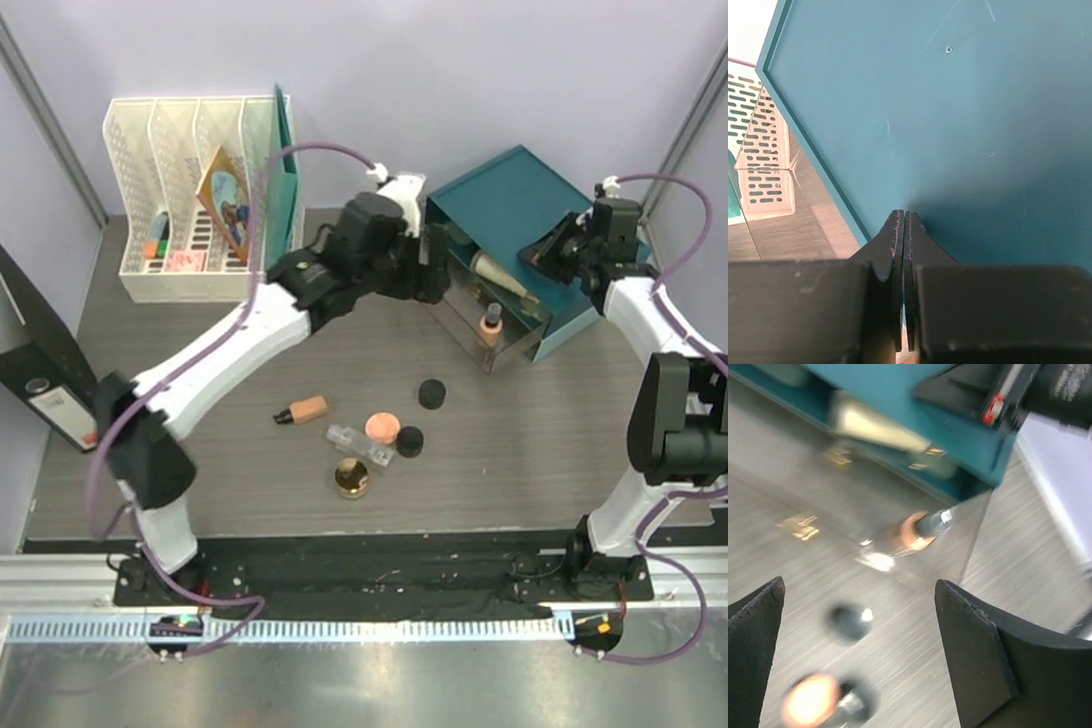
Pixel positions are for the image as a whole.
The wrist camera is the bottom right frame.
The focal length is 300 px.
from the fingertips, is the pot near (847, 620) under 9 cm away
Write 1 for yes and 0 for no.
0
